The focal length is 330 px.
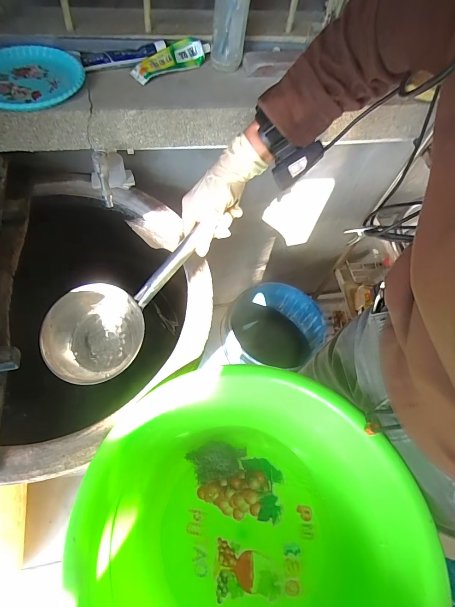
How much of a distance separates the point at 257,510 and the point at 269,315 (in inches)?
31.29

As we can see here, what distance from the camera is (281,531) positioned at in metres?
0.533

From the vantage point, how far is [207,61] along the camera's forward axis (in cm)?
72.8

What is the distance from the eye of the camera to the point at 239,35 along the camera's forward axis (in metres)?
0.670

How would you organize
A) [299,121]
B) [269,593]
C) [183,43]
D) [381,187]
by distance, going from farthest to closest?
[381,187], [183,43], [269,593], [299,121]

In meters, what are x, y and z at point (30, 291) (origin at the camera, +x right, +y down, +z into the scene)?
(-0.486, -0.030, 0.773)

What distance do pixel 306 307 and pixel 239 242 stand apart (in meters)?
0.306

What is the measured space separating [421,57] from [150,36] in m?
0.631

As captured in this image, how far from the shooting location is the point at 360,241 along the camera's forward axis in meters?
1.198

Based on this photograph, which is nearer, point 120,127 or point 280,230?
point 120,127

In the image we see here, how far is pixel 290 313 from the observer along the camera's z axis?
1.160m

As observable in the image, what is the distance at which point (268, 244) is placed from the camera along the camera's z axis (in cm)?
113.7

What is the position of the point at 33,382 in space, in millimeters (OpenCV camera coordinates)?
(-459, 188, 735)

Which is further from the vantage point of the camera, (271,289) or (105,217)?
(271,289)

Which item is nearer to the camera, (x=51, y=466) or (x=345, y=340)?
(x=51, y=466)

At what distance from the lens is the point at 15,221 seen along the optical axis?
1.984 feet

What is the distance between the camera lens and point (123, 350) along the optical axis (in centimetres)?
58.6

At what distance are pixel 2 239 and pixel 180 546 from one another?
0.616m

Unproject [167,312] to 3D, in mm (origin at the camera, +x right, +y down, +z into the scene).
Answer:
(-171, 26, 905)

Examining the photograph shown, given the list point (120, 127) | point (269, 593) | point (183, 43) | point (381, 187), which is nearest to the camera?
point (269, 593)

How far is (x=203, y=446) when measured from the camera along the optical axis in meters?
0.594

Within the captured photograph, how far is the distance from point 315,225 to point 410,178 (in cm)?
27.8

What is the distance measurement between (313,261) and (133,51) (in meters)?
0.849
